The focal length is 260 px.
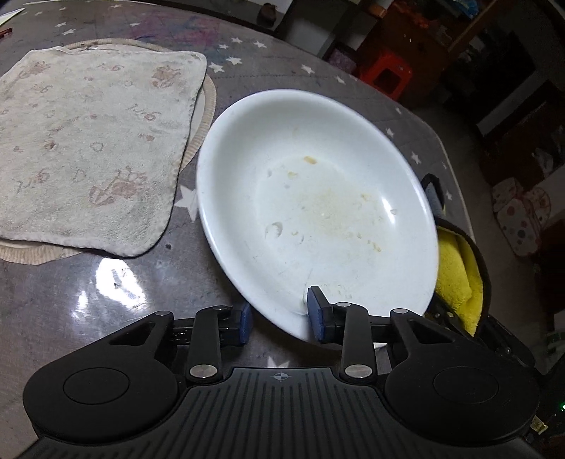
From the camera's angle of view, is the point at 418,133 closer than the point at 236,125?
No

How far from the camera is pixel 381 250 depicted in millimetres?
262

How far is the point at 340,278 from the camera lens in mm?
228

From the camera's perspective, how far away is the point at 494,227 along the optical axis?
7.356ft

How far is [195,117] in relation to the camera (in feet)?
0.816

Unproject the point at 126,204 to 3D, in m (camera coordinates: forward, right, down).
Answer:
(0.179, -0.121, -0.021)

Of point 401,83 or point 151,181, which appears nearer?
point 151,181

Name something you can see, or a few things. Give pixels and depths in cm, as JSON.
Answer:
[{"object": "cloth", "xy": [455, 275], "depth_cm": 23.5}, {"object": "pale patterned towel", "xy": [88, 148], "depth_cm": 18.3}, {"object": "white bowl", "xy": [317, 177], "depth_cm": 27.1}, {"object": "grey star-print table", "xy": [106, 290], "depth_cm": 14.9}]

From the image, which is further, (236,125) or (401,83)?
(401,83)

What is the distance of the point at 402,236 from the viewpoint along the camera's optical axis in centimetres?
26.6

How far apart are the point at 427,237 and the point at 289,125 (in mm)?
186

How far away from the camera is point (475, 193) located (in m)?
2.303

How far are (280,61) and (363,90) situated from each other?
0.601ft

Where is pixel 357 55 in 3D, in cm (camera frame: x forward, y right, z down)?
(170.1, 59.6, -140.9)

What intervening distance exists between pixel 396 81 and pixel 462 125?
289.9 cm

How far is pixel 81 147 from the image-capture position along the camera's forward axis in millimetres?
180

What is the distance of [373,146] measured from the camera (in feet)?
0.917

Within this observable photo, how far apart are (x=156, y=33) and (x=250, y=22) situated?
139.0 centimetres
